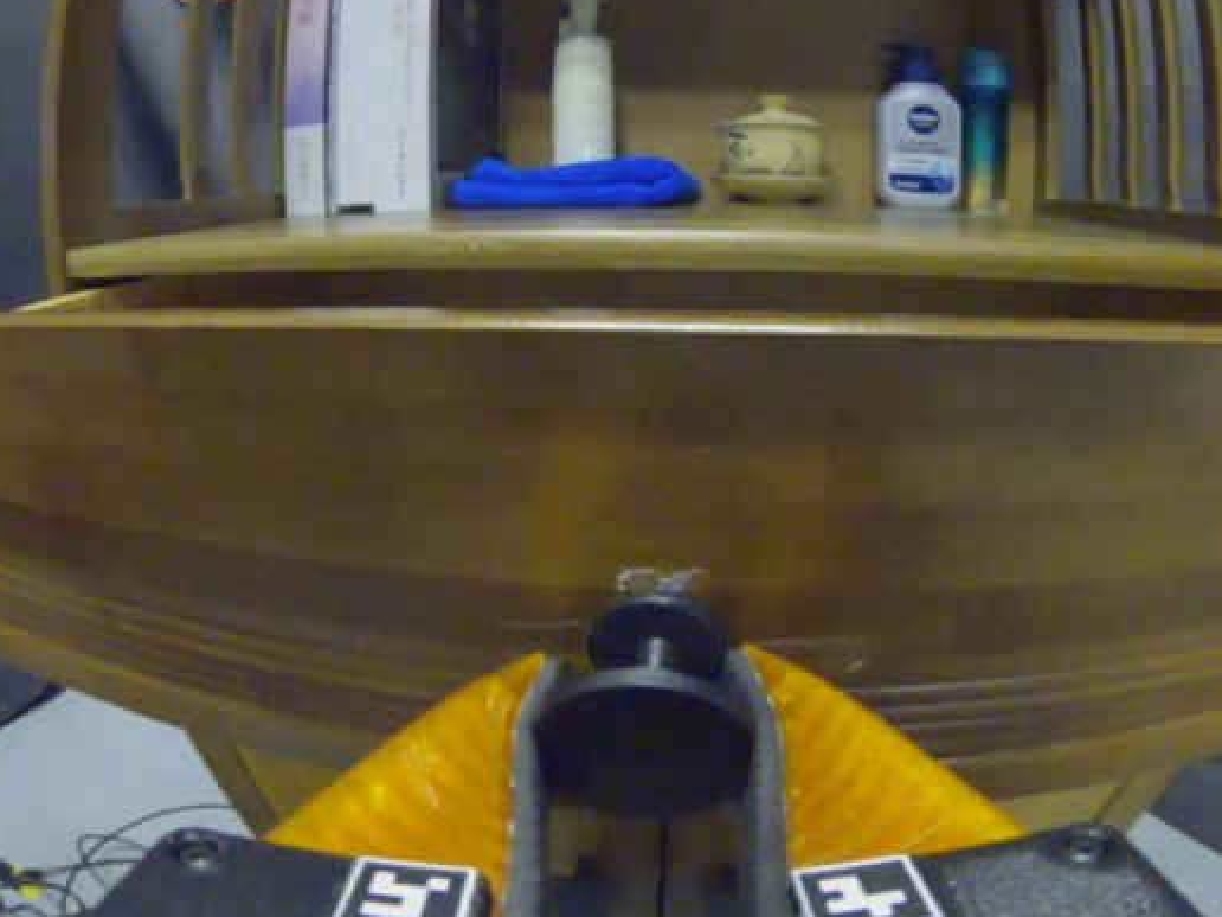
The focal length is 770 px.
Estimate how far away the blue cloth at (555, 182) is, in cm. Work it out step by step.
Actual size: about 14.0 cm
Edges: (457, 184), (694, 180)
Apparent size = sqrt((694 - 457)^2 + (184 - 180)^2) = 237 px
Distance = focal length * actual size / apparent size = 770 * 14.0 / 237 = 45.5 cm
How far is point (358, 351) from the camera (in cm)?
13.1
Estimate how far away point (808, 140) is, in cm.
48.3
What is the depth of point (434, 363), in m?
0.131
